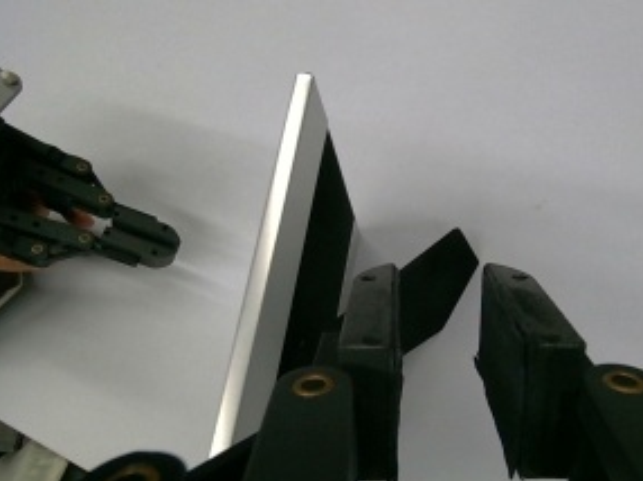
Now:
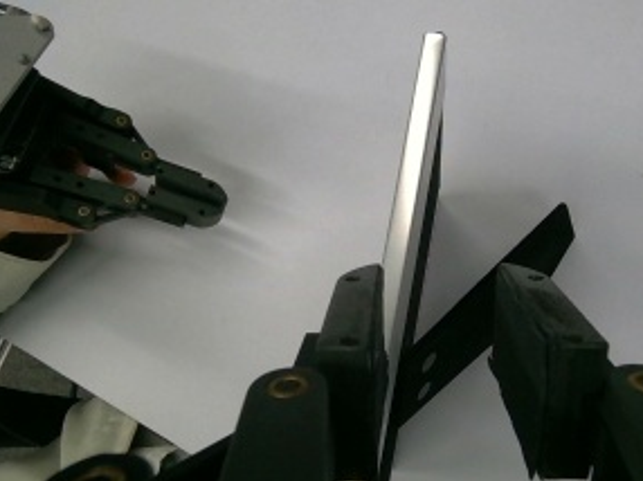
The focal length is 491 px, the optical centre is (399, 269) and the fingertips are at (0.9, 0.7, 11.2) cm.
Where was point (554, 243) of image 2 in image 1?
[455, 264]
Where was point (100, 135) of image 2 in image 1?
[60, 180]
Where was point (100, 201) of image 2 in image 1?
[54, 239]
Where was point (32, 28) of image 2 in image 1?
[1, 82]
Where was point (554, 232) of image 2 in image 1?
[452, 254]
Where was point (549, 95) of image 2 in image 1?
[453, 140]
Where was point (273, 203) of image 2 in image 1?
[224, 246]
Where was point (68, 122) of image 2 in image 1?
[30, 167]
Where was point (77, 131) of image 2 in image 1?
[38, 175]
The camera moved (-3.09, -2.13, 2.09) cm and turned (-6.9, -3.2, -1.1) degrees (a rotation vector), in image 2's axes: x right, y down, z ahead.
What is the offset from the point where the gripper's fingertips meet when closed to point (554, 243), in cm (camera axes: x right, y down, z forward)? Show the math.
Same point in image 1: (455, 264)
Lens distortion: small
Without the rotation = (455, 264) rotated by (6.9, 3.2, 1.1) degrees = (484, 206)
Parallax in x = 484 - 554 = -70 px
Pixels from centre = 484 - 399 = 85 px
Depth = (focal length * move right - pixels from centre * move ahead) / parallax = (491 * (-3.09) - 85 * 2.09) / (-70) = (-1517.19 - 177.65) / (-70) = -1694.84 / (-70) = 24.2 cm
Right of the camera = (x - centre x) * depth / focal length = (554 - 399) * 24.2 / 491 = 7.6 cm
Down from the camera = (y - centre y) * depth / focal length = (243 - 269) * 24.2 / 491 = -1.3 cm
Offset = (right, down, depth) - fingertips = (7.6, -1.3, 24.2) - (0.9, 0.7, 11.2) = (6.7, -2.0, 13.0) cm
Would the fingertips close on that exact spot? no
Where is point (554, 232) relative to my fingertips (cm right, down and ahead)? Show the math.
Same point in image 1: (452, 254)
Lens distortion: small
Without the rotation = (452, 254) rotated by (6.9, 3.2, 1.1) degrees = (482, 195)
Parallax in x = 482 - 554 = -72 px
Pixels from centre = 482 - 399 = 83 px
Depth = (focal length * move right - pixels from centre * move ahead) / parallax = (491 * (-3.09) - 83 * 2.09) / (-72) = (-1517.19 - 173.47) / (-72) = -1690.66 / (-72) = 23.5 cm
Right of the camera = (x - centre x) * depth / focal length = (554 - 399) * 23.5 / 491 = 7.4 cm
Down from the camera = (y - centre y) * depth / focal length = (232 - 269) * 23.5 / 491 = -1.8 cm
Offset = (right, down, depth) - fingertips = (7.4, -1.8, 23.5) - (0.9, 0.7, 11.2) = (6.5, -2.5, 12.3) cm
Would the fingertips close on that exact spot? no
